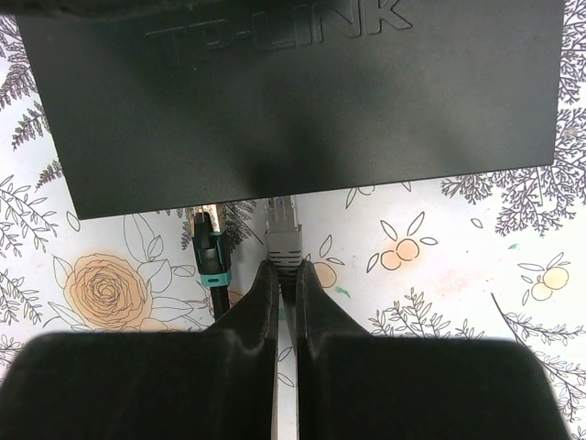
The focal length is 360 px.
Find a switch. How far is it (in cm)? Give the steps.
Pixel: (293, 92)
Edges: (45, 110), (557, 105)
Span in the image = √((557 − 45)² + (110 − 105)²) = 512 px
Real span ≈ 15.8 cm
Distance = focal length × real span / span in the image = 360 × 15.8 / 512 = 11.1 cm
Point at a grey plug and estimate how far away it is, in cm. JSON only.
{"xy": [283, 235], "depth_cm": 13.4}
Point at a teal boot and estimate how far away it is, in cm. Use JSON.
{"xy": [209, 253], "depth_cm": 13.7}
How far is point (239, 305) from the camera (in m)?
0.10
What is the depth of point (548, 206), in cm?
13.6
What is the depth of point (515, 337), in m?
0.15
